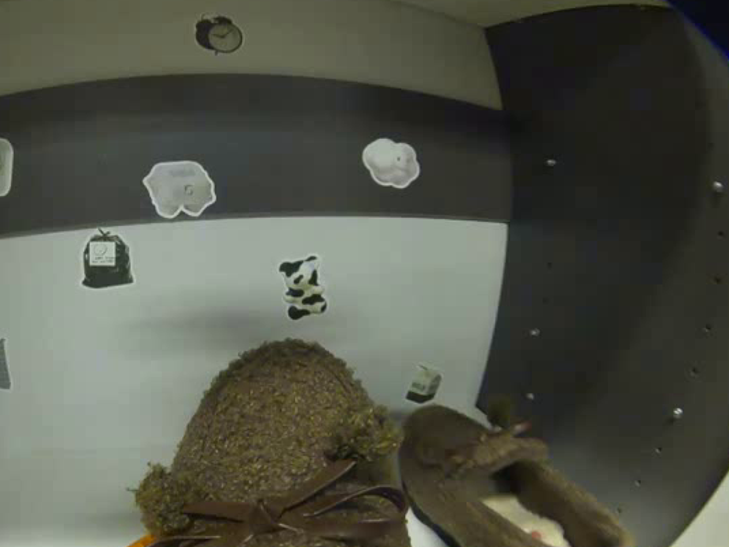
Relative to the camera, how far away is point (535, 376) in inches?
14.18

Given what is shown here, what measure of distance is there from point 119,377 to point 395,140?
29.5 cm

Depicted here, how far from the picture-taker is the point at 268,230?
0.982ft

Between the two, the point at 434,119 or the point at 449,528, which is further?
the point at 434,119

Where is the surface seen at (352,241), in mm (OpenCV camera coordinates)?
(-8, -27, 330)

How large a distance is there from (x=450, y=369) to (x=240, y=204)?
10.02 inches

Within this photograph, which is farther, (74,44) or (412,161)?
(412,161)

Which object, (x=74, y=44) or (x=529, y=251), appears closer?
(x=74, y=44)

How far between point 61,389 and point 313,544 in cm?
26.5

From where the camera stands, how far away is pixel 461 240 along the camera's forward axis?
375 millimetres

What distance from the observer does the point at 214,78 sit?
26.2 cm

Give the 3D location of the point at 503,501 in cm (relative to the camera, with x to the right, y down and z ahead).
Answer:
(9.8, 14.1, 22.2)

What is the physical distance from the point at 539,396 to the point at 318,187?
10.44 inches

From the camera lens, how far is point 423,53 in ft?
1.084

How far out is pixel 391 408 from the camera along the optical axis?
384 mm

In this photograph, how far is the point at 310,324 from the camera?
1.079 feet

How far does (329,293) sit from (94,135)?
0.211 metres

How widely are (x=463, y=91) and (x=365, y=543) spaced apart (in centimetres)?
37.5

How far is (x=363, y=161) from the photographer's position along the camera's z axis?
0.321 m

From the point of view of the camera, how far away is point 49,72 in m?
0.209

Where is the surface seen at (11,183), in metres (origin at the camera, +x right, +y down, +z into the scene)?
(-0.218, -0.081, 0.211)

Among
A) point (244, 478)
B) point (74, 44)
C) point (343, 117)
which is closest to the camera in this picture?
point (244, 478)

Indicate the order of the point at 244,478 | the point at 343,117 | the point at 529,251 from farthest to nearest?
the point at 529,251 → the point at 343,117 → the point at 244,478
